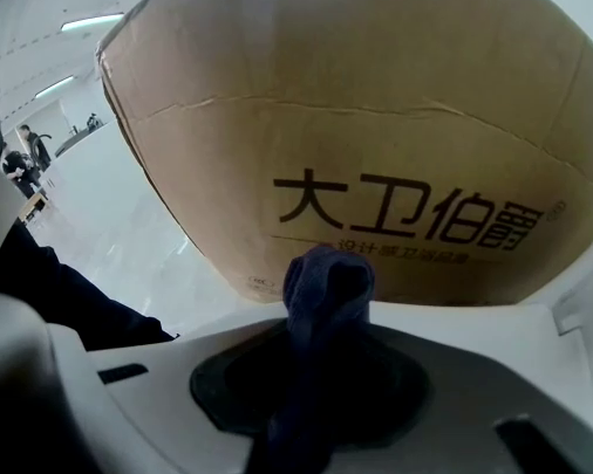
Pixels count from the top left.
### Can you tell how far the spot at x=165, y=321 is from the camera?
54.8 cm or so.

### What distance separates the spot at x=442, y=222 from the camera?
16.7 cm.

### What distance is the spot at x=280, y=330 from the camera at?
Estimated at 8.7 cm.

